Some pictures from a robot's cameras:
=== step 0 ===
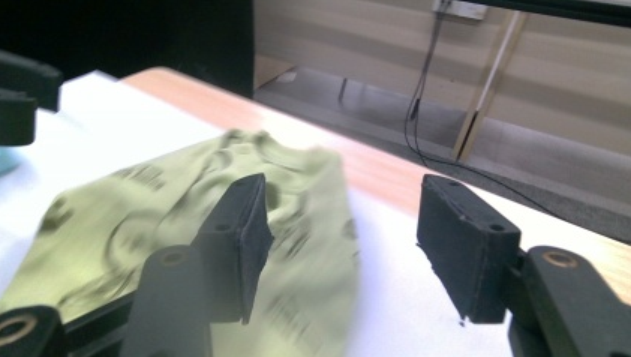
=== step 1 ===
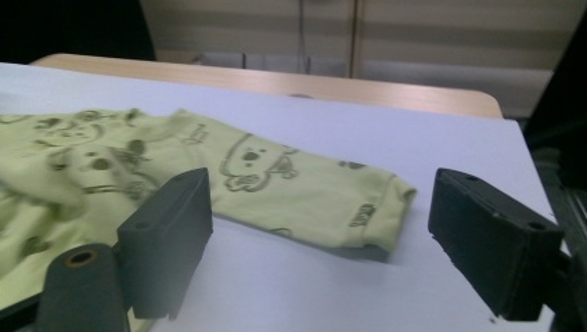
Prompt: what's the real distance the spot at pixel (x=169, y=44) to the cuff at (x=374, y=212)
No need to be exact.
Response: approx. 1693 mm

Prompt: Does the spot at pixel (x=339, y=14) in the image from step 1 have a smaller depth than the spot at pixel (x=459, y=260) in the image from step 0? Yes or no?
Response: no

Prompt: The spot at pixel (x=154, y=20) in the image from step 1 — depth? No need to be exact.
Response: approx. 1518 mm

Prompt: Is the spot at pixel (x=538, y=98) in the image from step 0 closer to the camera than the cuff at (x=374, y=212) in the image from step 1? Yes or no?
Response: no

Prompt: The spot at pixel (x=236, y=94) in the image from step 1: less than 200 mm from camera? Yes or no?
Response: no

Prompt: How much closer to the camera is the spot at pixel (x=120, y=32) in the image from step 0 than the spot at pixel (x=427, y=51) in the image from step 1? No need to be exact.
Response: 424 mm

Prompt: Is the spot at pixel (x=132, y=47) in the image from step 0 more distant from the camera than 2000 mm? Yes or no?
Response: no

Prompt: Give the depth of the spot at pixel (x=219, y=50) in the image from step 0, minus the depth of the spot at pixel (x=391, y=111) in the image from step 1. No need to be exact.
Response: 815 mm

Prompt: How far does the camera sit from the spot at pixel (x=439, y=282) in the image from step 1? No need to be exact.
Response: approx. 191 mm

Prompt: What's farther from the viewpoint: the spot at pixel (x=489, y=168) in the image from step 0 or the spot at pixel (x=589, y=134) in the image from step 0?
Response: the spot at pixel (x=489, y=168) in the image from step 0

